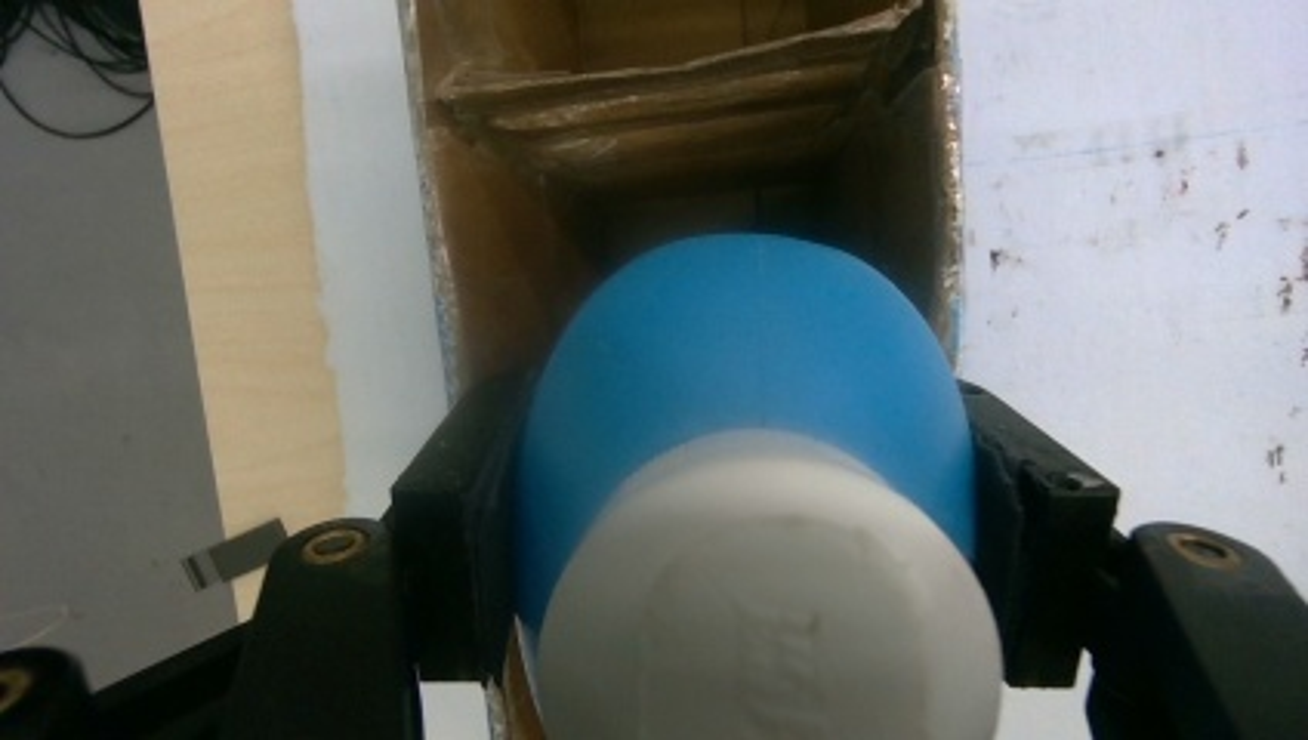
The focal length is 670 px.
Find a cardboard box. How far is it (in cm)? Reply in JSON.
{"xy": [633, 124], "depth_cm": 17.6}
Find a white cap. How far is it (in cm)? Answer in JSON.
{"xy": [769, 612], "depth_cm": 5.5}
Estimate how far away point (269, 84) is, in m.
0.324
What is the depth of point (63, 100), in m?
1.038
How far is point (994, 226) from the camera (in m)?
0.283
